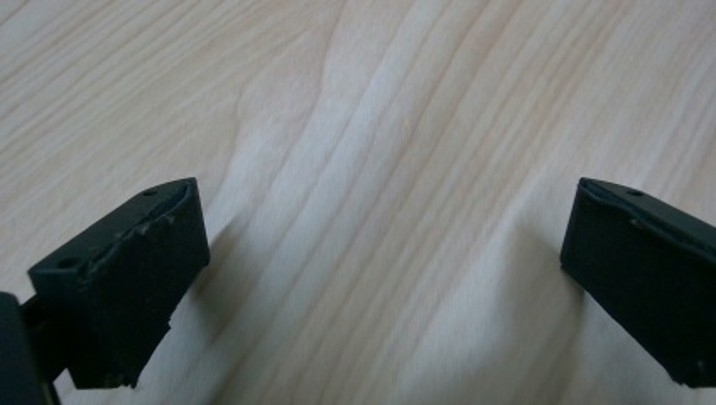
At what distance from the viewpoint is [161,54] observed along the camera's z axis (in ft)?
0.398

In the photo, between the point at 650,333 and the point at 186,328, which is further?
the point at 186,328

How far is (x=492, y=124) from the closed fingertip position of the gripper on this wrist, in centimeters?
4.1

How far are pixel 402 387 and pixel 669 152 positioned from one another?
103 millimetres

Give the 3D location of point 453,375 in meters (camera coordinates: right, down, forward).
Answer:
(0.022, 0.040, 0.085)

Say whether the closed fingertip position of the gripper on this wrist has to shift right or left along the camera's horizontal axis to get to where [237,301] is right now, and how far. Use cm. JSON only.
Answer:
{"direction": "left", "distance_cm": 3.5}

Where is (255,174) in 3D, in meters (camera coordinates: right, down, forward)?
(-0.029, -0.008, 0.104)

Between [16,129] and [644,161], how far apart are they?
188 millimetres

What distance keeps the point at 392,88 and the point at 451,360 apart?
80 mm

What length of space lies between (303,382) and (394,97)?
84mm

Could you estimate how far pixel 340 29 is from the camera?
0.413 feet

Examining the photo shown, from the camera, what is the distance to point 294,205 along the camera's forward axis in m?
0.101

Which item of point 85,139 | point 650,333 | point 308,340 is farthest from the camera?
point 85,139

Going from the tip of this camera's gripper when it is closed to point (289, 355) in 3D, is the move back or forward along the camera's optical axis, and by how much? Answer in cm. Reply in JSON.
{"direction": "back", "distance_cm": 2.1}

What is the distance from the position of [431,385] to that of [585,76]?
107 millimetres

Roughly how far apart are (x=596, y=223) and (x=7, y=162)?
0.507 feet

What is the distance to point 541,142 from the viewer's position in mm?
109

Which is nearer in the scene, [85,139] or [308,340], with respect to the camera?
[308,340]

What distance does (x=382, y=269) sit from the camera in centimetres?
9.5

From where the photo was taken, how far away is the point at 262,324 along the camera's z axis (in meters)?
0.089

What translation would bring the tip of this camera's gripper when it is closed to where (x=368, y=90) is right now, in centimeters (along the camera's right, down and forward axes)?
(-0.1, -3.1, 0.8)

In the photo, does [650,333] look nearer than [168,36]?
Yes

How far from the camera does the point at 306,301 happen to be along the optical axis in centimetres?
9.1

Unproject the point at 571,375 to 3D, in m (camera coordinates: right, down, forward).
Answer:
(0.050, 0.041, 0.085)

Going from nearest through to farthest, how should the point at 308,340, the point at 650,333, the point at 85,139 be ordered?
the point at 650,333 → the point at 308,340 → the point at 85,139

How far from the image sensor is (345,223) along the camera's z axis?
99mm

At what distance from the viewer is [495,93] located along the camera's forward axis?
11.6 cm
